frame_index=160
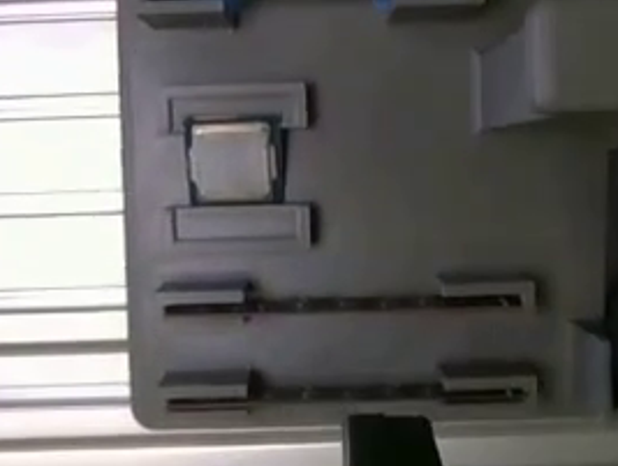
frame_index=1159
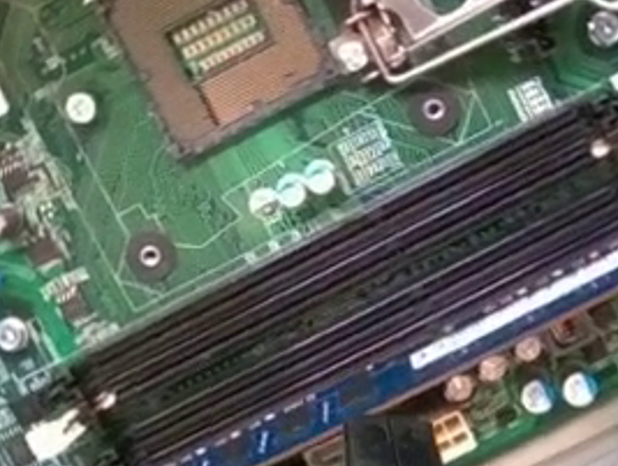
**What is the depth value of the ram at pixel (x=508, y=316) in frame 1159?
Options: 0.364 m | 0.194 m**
0.194 m

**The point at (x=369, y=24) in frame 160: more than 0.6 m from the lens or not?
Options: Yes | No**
No

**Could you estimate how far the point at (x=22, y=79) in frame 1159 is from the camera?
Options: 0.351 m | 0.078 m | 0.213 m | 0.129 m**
0.213 m

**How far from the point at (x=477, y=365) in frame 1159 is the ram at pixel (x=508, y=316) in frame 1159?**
0.018 m

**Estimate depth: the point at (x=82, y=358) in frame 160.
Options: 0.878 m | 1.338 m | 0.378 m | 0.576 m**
0.378 m

